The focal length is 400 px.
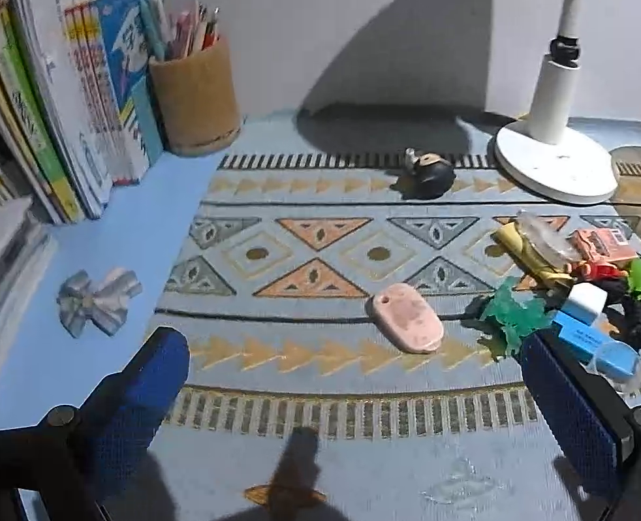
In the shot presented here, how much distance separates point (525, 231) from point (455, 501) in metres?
0.222

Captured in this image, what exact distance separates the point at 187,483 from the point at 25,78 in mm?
344

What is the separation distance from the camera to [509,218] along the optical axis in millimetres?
343

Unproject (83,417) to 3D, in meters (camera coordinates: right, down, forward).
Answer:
(-0.051, 0.035, 0.071)

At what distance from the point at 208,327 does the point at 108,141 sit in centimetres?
23.4

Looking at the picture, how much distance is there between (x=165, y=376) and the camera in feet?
0.324

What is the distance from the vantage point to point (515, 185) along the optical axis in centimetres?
37.5

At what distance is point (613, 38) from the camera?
13.83 inches

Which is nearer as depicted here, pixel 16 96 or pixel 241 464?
pixel 241 464

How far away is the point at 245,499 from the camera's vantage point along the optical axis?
19.7 centimetres

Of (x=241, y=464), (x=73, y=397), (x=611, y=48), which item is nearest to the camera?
(x=241, y=464)

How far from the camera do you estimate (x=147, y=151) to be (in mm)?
418

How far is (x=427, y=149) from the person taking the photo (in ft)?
1.397

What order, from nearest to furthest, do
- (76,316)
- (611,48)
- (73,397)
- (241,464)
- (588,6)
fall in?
(241,464), (73,397), (76,316), (588,6), (611,48)

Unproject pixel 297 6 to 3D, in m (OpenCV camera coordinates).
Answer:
(-0.031, -0.285, 0.388)

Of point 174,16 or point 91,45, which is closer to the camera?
point 91,45

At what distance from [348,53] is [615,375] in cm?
42.8

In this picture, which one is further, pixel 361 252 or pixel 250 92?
pixel 250 92

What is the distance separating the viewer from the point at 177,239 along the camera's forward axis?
1.141ft

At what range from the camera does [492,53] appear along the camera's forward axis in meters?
0.405

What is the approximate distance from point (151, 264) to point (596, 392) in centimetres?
33.1

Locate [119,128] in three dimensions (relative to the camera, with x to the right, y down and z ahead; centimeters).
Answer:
(-20.9, -12.8, 35.8)

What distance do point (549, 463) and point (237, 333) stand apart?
22.5cm
